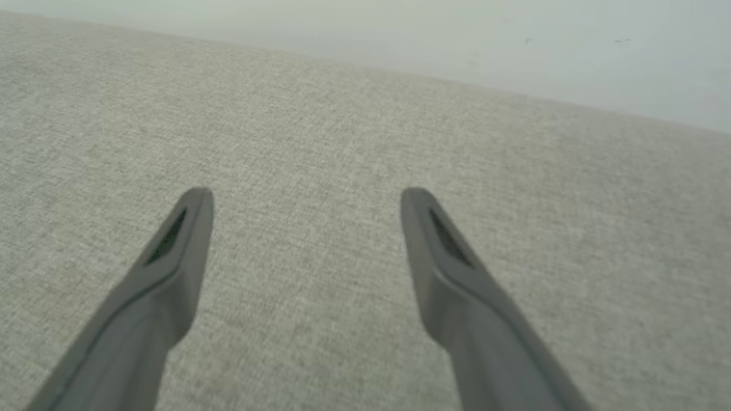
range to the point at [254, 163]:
8 in.
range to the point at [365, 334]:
5 in.
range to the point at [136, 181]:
7 in.
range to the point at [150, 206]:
7 in.
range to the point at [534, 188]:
8 in.
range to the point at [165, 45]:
12 in.
